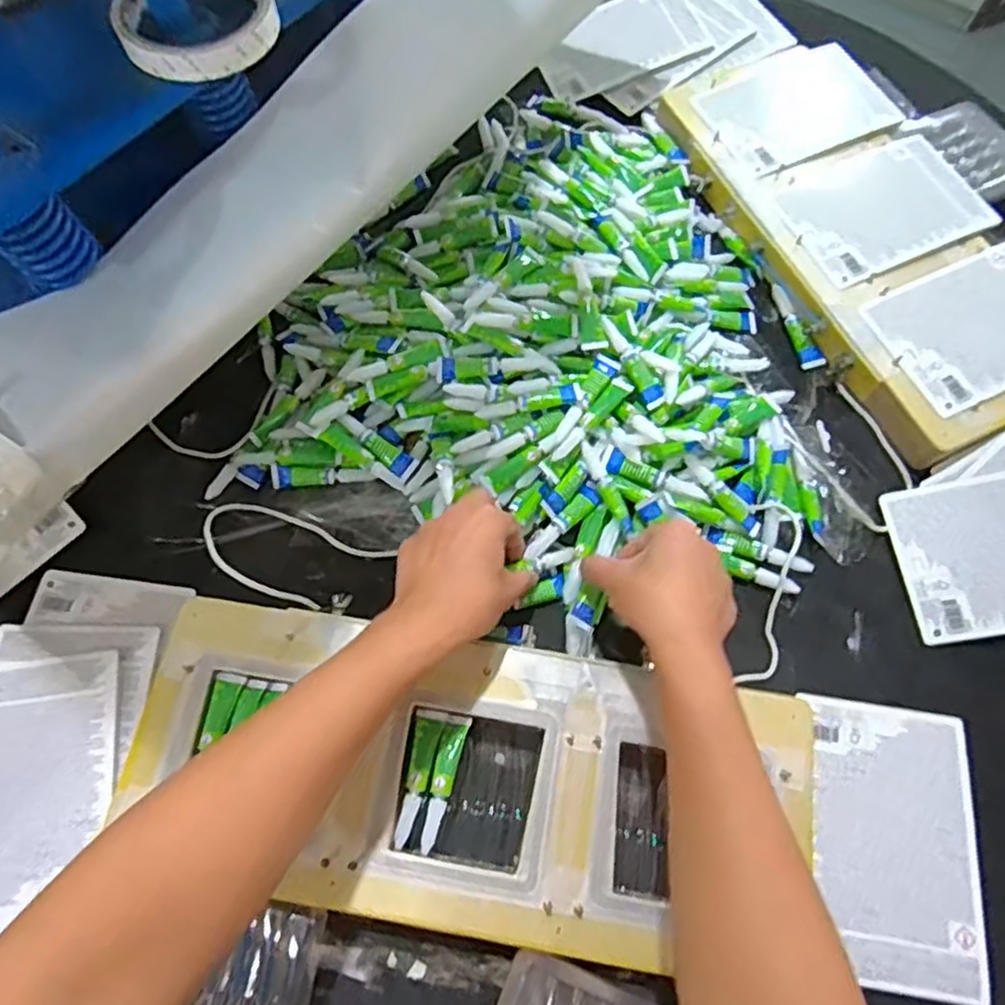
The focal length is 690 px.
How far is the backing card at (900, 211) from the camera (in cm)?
60.7
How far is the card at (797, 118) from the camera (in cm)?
64.9
